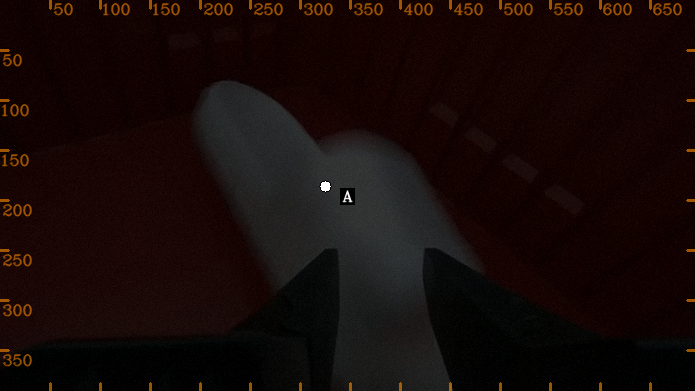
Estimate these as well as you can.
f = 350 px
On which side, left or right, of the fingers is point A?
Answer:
To line up with point A, the gripper must shift left.
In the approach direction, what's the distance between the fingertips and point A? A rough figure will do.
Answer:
Measured along the approach axis, the fingertips are short of point A by 52 mm.
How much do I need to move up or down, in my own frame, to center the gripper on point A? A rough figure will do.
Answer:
The gripper-frame vertical offset from the gripper line to point A comes out to 8 mm up.
